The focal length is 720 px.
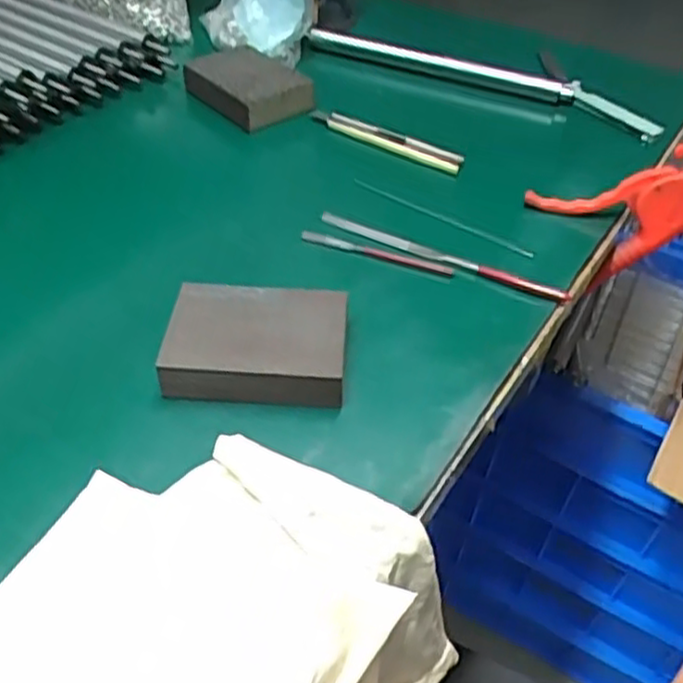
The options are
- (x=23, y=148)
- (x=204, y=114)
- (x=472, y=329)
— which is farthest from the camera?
(x=204, y=114)

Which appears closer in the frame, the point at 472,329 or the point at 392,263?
the point at 472,329

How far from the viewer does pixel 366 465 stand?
0.363 meters

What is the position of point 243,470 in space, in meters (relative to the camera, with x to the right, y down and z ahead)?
(-0.047, 0.062, 0.347)

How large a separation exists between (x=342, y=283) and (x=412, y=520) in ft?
0.592

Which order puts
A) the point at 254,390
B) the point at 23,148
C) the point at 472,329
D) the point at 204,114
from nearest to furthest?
1. the point at 254,390
2. the point at 472,329
3. the point at 23,148
4. the point at 204,114

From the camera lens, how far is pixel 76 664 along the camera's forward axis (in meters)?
0.281

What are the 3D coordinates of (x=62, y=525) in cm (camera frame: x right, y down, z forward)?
(-12.6, 8.3, 32.6)

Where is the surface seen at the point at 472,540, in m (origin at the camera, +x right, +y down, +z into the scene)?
(0.178, 0.271, 0.984)

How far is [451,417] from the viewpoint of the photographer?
38.3 centimetres

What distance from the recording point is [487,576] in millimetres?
1003

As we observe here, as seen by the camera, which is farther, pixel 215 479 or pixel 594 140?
pixel 594 140

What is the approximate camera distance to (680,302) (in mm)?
847

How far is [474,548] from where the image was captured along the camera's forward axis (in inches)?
38.89

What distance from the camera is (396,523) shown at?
1.100 feet

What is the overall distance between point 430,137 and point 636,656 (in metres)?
0.689

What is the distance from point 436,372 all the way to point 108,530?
19.3 centimetres

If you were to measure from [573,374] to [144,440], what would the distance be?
48.3 cm

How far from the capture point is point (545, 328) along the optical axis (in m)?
0.437

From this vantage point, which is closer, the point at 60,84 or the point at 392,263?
the point at 392,263

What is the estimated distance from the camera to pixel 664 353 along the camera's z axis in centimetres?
81.0

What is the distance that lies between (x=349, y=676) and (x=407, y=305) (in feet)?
0.745

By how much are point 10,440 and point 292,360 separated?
0.150 meters
